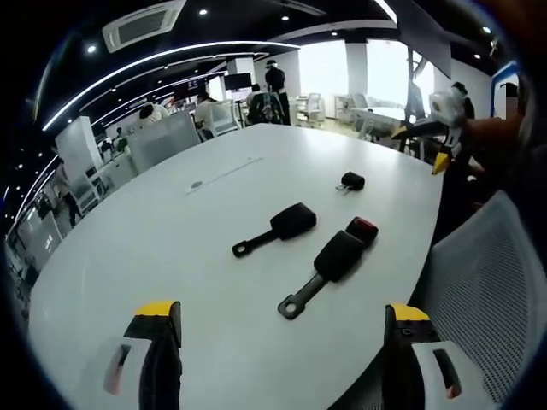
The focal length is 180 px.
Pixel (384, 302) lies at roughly 8.2 in from the camera.
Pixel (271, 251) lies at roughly 11.7 in from the camera.
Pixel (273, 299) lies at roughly 9.2 in from the camera.
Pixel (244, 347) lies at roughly 7.2 in from the camera.
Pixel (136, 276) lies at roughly 10.3 in from the camera.
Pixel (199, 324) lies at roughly 8.1 in from the camera.
